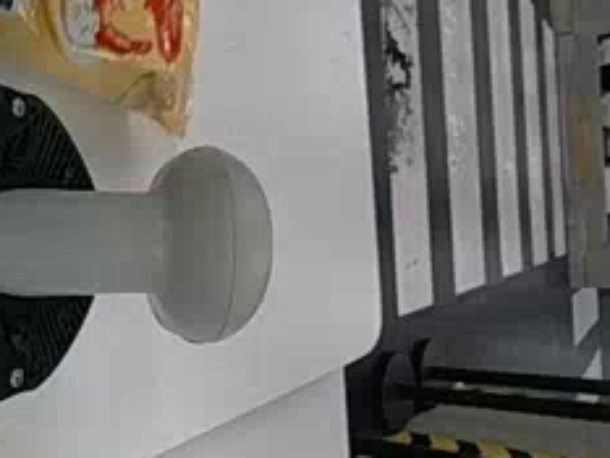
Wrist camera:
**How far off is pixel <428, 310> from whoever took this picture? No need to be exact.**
275 cm

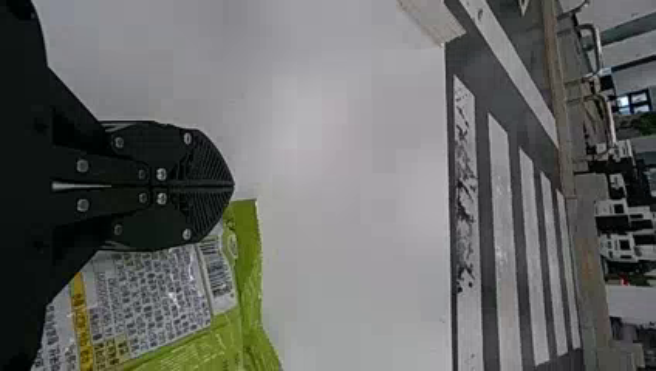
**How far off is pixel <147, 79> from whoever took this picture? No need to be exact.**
22 cm

